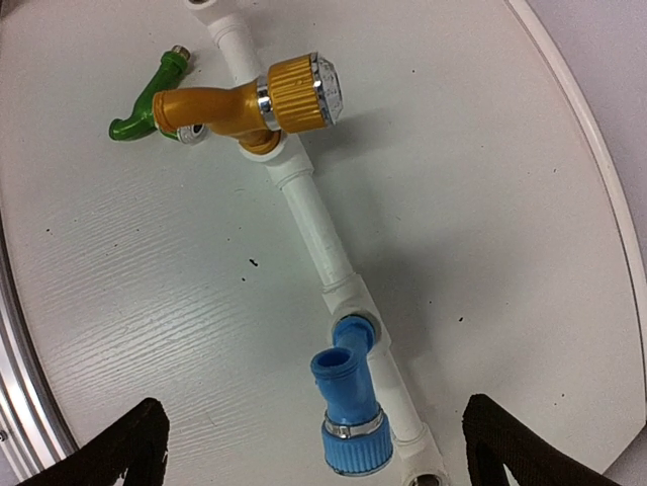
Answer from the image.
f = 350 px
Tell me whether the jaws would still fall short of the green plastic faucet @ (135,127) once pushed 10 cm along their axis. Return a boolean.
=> true
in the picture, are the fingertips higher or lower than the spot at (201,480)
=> higher
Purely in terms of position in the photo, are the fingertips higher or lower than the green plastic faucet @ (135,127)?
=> lower
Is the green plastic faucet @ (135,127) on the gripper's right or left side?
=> left
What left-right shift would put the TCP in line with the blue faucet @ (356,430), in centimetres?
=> right: 1.8 cm
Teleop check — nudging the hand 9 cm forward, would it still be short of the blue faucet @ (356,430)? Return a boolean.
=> false
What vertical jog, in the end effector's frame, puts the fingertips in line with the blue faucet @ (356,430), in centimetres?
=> down: 6.5 cm
